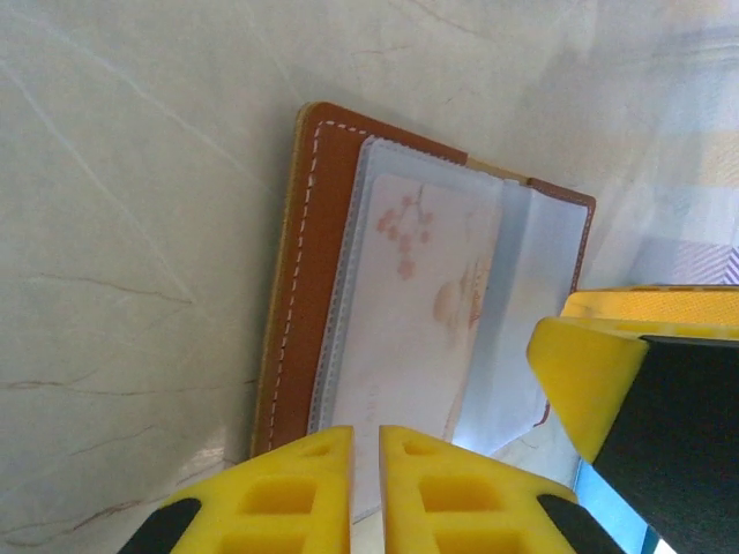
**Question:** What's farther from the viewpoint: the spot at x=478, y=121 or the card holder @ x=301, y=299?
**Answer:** spot at x=478, y=121

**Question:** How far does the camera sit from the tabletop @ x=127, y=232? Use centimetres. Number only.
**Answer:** 7.3

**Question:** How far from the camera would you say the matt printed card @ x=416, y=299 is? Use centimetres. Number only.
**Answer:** 11.4

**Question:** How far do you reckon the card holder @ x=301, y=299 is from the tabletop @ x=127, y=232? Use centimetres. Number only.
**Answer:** 3.4

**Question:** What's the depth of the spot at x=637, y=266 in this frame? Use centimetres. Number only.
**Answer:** 29.4

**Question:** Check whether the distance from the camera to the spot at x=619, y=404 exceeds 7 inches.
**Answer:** No

